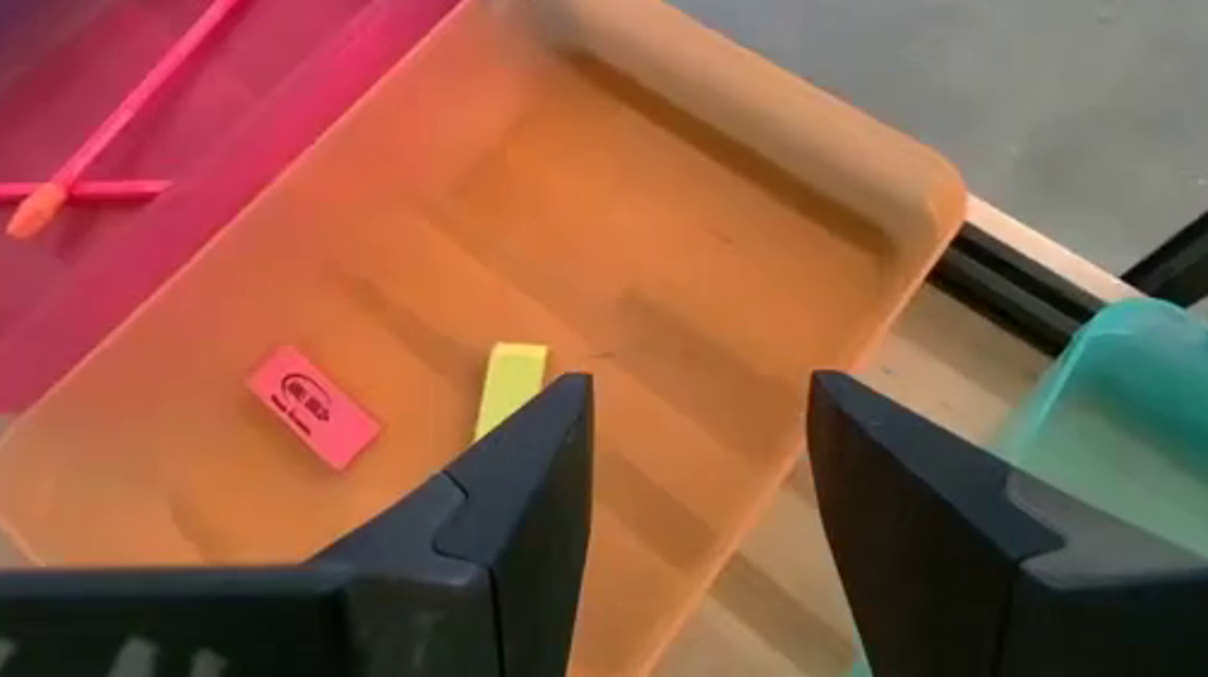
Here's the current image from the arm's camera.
Prompt: If we cropped this photo down to only its left half, would the red eraser at x=298, y=392 still be in it?
Options: yes | no
Response: yes

Prompt: If this photo were rotated 90 degrees counterclockwise, would the red eraser at x=298, y=392 be above or below the yellow eraser at x=517, y=361?
Options: below | above
Response: below

Prompt: If the photo were flipped horizontally, which side would the mint-green bin at x=1168, y=426 be on, right or left?
Options: right | left
Response: left

